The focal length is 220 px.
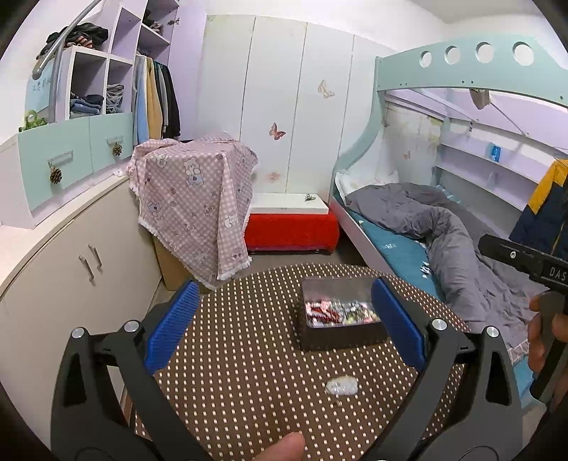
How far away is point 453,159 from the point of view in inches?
62.01

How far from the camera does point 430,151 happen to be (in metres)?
1.748

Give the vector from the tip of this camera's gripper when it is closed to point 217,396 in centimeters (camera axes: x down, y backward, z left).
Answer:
(18.3, -6.3, 8.3)

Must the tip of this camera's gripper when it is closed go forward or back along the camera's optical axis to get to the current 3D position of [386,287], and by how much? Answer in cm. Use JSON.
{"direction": "back", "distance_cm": 3.2}

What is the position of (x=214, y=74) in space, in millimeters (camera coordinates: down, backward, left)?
(-1052, -1274, 511)

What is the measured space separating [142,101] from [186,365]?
1187mm

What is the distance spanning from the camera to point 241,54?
4.069 ft

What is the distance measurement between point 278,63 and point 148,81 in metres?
0.923

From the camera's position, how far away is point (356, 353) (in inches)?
10.57

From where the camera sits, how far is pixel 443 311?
33.2 cm

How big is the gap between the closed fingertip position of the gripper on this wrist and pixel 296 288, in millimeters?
279

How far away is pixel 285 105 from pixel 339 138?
1.649ft

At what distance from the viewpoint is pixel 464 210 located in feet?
3.768

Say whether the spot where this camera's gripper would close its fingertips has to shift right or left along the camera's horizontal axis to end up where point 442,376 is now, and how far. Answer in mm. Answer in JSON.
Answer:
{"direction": "right", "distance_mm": 48}

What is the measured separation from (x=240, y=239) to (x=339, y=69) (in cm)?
145.3

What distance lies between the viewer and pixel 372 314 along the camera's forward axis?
1.095 feet

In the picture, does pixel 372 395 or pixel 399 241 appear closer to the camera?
pixel 372 395

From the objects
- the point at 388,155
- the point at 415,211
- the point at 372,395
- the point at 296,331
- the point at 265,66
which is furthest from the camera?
the point at 388,155

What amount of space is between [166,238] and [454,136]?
8.055 feet

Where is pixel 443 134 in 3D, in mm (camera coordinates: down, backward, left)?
(-846, -1645, -1581)

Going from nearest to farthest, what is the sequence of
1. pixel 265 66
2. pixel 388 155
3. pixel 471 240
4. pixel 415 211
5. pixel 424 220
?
1. pixel 471 240
2. pixel 424 220
3. pixel 415 211
4. pixel 265 66
5. pixel 388 155

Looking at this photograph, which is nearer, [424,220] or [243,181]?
[424,220]

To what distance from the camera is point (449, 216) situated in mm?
897

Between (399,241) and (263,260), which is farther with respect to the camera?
(263,260)

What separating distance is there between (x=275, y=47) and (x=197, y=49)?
0.569 m

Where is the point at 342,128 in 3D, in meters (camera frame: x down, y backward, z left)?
(-0.727, -1.597, -0.456)

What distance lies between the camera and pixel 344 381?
8.71 inches
